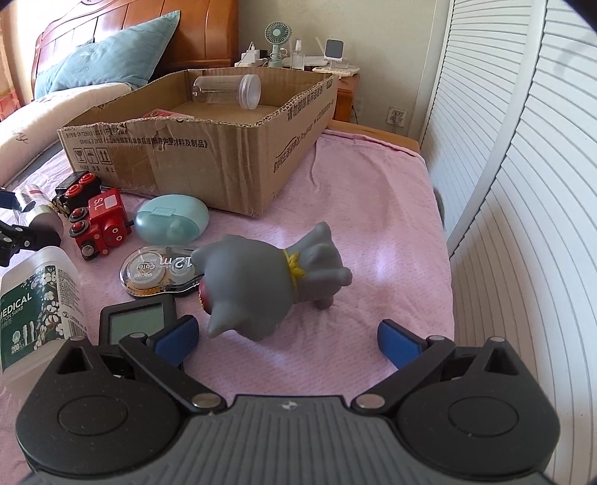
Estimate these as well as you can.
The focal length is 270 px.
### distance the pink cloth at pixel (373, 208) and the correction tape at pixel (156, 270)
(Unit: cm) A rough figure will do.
It comes to 18 cm.

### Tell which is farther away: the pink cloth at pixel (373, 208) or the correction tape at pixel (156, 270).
The pink cloth, I'd say.

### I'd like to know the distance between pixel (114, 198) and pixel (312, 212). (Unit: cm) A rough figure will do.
Close to 16 cm.

